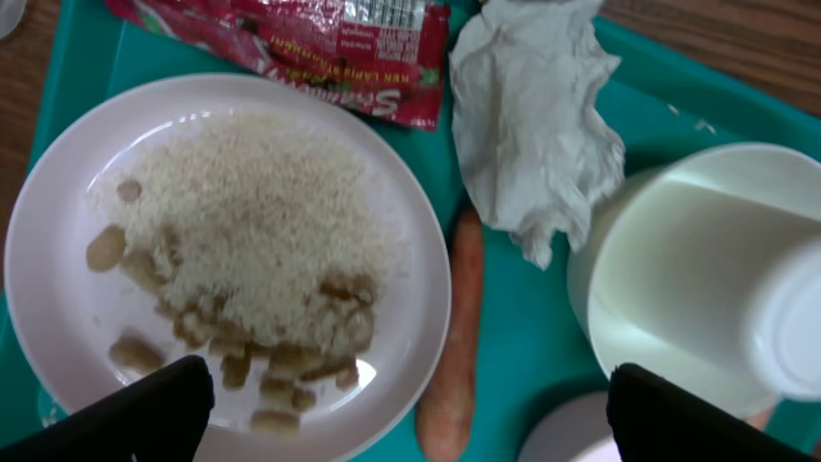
[INFO] left-right and up-down from the gripper's centerline to the red wrapper at column 354, row 50: Left by 2.4 centimeters, up by 6.4 centimeters
[INFO] left-right and up-down from the gripper's centerline to the white tissue at column 540, row 149: Right by 4.9 centimeters, up by 3.1 centimeters
[INFO] forward TCP travel left to the red wrapper at column 354, row 50: 12.0 centimeters
[INFO] end effector to the white tissue at column 540, row 149 axial: 8.5 centimeters
